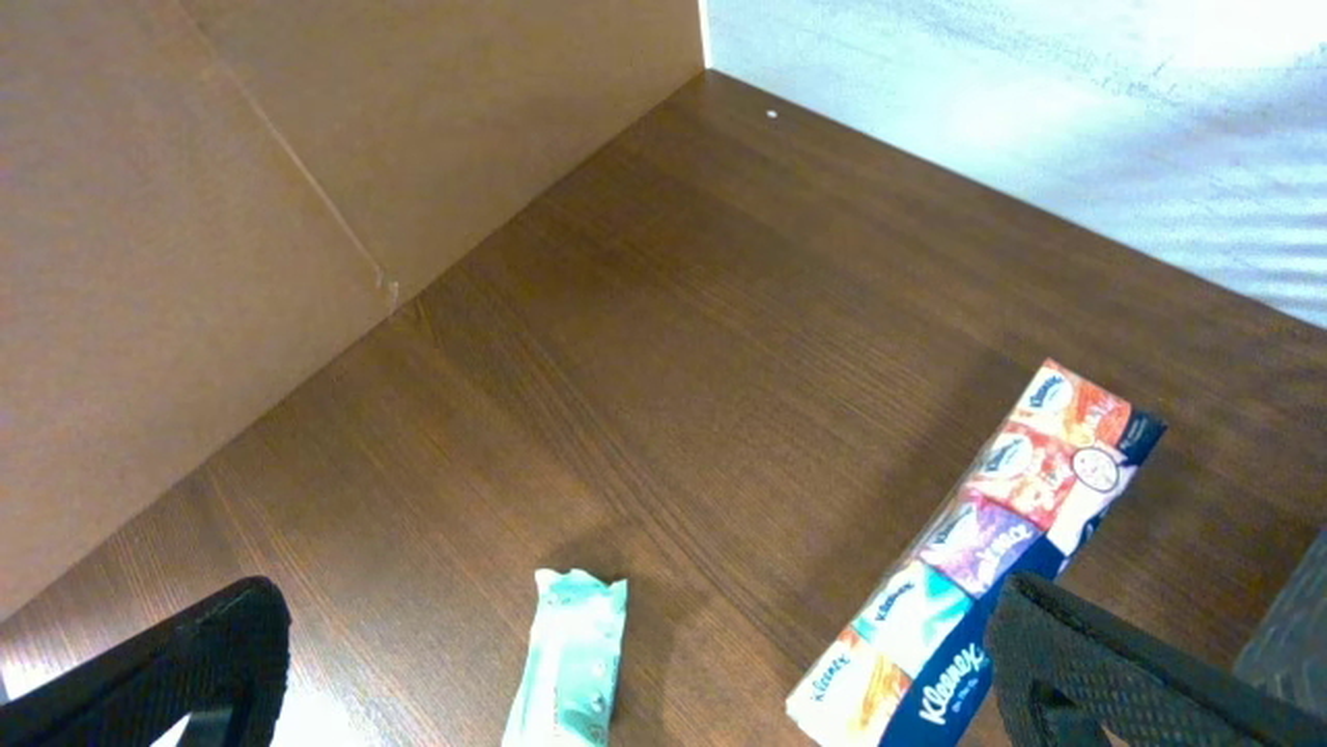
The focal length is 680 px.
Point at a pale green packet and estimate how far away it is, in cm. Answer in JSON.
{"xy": [569, 681], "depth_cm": 38.2}
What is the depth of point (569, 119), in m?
0.643
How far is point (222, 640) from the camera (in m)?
0.076
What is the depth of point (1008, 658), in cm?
8.6
